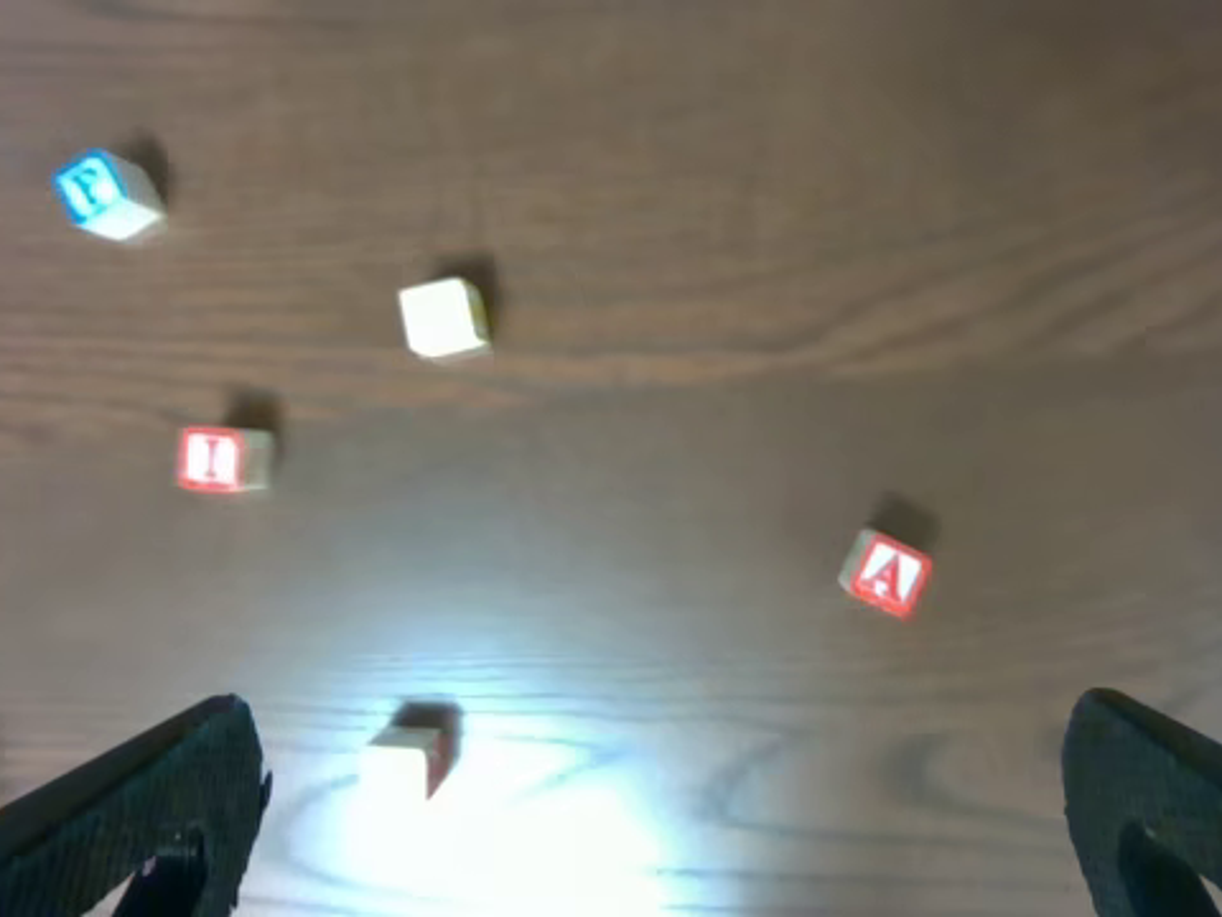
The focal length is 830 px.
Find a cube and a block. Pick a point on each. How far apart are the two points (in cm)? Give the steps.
Cube: pixel (105, 189), depth ≈ 40.4 cm
Block: pixel (887, 574), depth ≈ 37.9 cm
Offset across the image ≈ 42.0 cm
Depth offset = 40.4 − 37.9 = 2.5 cm
Total distance = √(offset across the image² + depth offset²) = √(42.0² + 2.5²) = 42.1 cm
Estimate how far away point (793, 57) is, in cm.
40.8
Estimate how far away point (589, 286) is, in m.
0.418
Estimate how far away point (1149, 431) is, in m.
0.397
